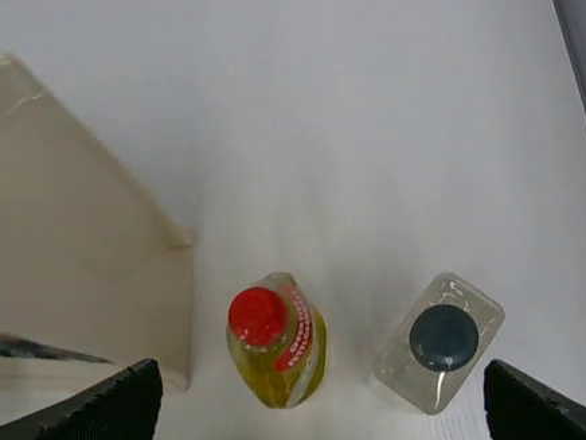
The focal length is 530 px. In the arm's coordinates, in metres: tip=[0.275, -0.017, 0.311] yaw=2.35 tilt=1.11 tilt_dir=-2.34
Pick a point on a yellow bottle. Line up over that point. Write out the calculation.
Yellow bottle: at (277, 331)
Spot straight below the gripper: (341, 404)
Offset right in the image ≈ -0.028 m
Offset up in the image ≈ 0.030 m
Image right, in the arm's axes = (cos(yaw), sin(yaw)) = (cos(2.35), sin(2.35)) = (-0.703, 0.711)
Image up, in the arm's axes = (-sin(yaw), cos(yaw)) = (-0.711, -0.703)
Move = offset right × image right + offset up × image up = -0.028 × (-0.703, 0.711) + 0.030 × (-0.711, -0.703) = (-0.002, -0.041) m
Goal = tip + move = (0.275, -0.017) + (-0.002, -0.041) = (0.273, -0.058) m
Distance to move = √((-0.002)² + (-0.041)²) = 0.041 m
Lined up already (within 0.02 m)? 0.041 ≥ 0.02, so no
